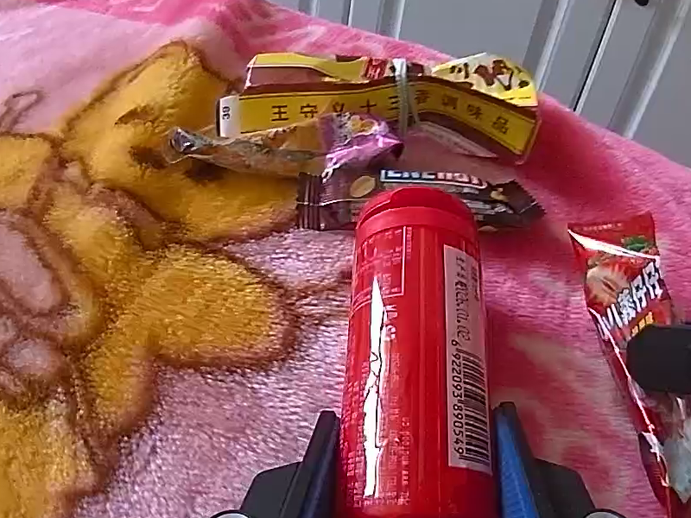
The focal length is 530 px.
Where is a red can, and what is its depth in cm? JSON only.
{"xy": [415, 370], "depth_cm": 11.0}
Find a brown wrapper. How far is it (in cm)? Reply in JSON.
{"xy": [336, 200], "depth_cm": 17.3}
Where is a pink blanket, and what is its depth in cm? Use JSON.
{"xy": [22, 357], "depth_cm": 12.4}
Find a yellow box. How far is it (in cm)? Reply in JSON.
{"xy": [394, 103], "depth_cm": 20.0}
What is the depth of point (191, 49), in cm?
22.1
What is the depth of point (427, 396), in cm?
10.7
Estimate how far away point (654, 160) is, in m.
0.25
